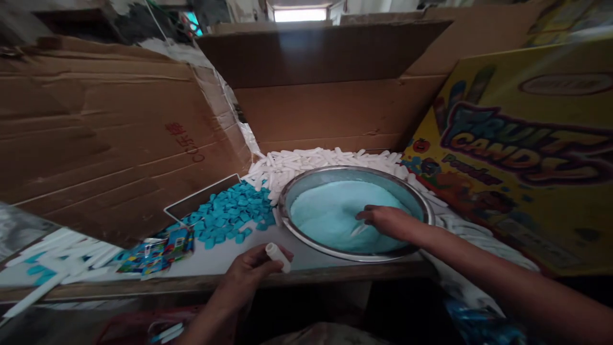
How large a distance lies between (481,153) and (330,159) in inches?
15.78

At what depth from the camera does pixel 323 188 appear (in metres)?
0.523

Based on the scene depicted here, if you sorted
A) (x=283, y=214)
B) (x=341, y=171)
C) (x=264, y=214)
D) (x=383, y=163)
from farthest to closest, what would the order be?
1. (x=383, y=163)
2. (x=341, y=171)
3. (x=264, y=214)
4. (x=283, y=214)

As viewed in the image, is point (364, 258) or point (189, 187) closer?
point (364, 258)

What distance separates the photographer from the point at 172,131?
0.347m

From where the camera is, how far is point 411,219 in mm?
253

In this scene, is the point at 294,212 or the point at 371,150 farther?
the point at 371,150

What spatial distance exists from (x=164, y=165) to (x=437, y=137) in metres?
0.783

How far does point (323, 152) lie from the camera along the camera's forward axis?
645 mm

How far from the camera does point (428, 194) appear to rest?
20.49 inches

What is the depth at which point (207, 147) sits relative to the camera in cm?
43.3

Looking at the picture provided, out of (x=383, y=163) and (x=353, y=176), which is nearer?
(x=353, y=176)

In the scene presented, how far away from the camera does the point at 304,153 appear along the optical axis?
25.09 inches

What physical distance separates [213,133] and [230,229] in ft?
1.219

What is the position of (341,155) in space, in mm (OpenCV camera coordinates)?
(171, -101, 646)

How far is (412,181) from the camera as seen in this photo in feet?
1.842

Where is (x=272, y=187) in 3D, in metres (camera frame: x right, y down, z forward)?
(-0.102, 0.065, 0.528)

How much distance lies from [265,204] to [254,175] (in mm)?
171

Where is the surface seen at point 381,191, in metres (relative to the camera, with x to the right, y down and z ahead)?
(0.251, 0.078, 0.471)

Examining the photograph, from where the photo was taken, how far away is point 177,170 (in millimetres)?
391

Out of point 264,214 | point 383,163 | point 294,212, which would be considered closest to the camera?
point 294,212

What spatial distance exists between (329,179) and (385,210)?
32.6cm

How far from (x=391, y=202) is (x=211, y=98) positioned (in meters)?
0.653
